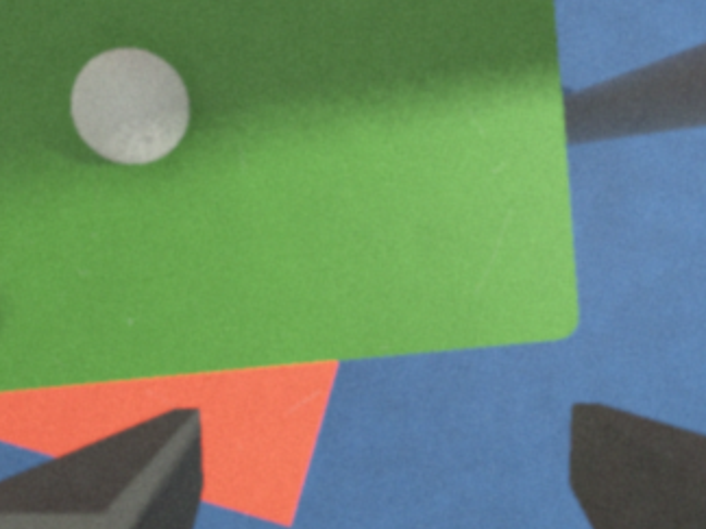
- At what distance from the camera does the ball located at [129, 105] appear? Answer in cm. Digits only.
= 32.0
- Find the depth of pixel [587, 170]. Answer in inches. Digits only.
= 45.1
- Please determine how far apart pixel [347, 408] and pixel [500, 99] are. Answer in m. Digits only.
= 0.905
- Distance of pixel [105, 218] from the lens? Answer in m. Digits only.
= 0.389
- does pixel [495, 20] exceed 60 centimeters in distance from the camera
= No.
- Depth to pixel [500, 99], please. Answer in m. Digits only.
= 0.381
